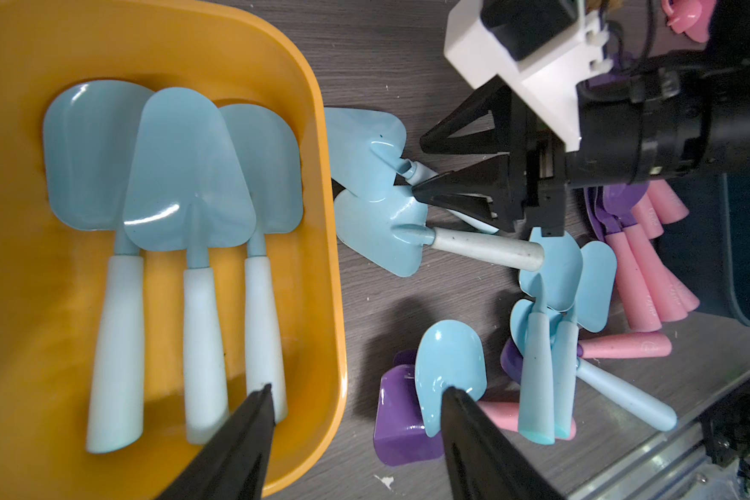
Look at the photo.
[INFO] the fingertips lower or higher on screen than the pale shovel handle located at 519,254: lower
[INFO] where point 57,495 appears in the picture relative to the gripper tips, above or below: below
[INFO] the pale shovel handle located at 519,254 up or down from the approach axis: down
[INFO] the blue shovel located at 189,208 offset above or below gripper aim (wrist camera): 31 mm up
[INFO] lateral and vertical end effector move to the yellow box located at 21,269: 162 mm to the left, then 15 mm up
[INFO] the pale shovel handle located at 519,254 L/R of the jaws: right
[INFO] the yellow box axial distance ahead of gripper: 58 mm
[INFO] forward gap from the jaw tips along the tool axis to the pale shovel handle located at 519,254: 156 mm
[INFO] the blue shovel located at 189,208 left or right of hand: left
